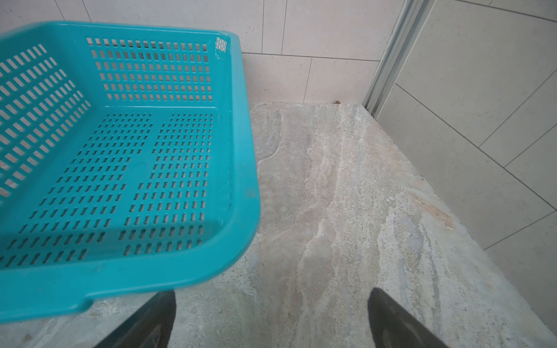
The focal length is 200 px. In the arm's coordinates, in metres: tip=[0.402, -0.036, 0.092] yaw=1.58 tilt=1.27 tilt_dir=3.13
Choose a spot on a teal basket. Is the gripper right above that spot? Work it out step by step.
Teal basket: at (247, 186)
Where the gripper would land: (266, 330)
Gap right in the image ≈ -0.018 m
Gap up in the image ≈ 0.051 m
Image right, in the arm's axes = (cos(yaw), sin(yaw)) = (cos(1.58), sin(1.58)) = (-0.009, 1.000)
Image up, in the arm's axes = (-sin(yaw), cos(yaw)) = (-1.000, -0.009)
Move = gap right * image right + gap up * image up = -0.018 * (-0.009, 1.000) + 0.051 * (-1.000, -0.009) = (-0.051, -0.018) m
Target = tip + move = (0.402, -0.036) + (-0.051, -0.018) = (0.351, -0.054) m
Length of the move = sqrt((-0.051)^2 + (-0.018)^2) = 0.054 m
Lined up (within 0.02 m)? 0.054 >= 0.02, so no
